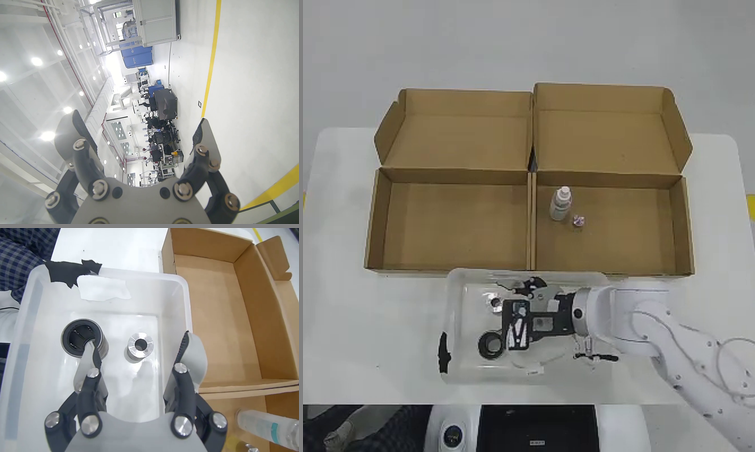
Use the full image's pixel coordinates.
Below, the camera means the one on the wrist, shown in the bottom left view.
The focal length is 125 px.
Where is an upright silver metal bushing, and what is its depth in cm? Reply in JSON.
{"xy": [131, 344], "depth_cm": 18.2}
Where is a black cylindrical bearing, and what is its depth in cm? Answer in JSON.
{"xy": [73, 332], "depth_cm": 16.4}
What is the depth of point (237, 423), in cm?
21.7
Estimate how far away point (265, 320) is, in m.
0.241
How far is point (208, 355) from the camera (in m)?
0.241
